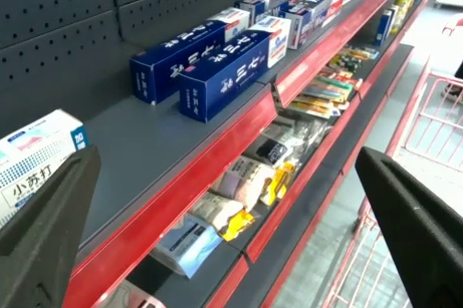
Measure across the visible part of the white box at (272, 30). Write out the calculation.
Real size: about 6.3 cm
Endpoints: (266, 17), (284, 54)
Apparent size = sqrt((284 - 266)^2 + (54 - 17)^2) = 41 px
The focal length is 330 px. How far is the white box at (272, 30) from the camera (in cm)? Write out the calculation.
Depth = focal length * real size / apparent size = 330 * 6.3 / 41 = 50.7 cm
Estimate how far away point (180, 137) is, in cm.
37.0
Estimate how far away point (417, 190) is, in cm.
10.3
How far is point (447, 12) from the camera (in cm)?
314.0
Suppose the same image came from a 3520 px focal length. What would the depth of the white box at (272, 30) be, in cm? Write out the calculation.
Depth = focal length * real size / apparent size = 3520 * 6.3 / 41 = 540.9 cm
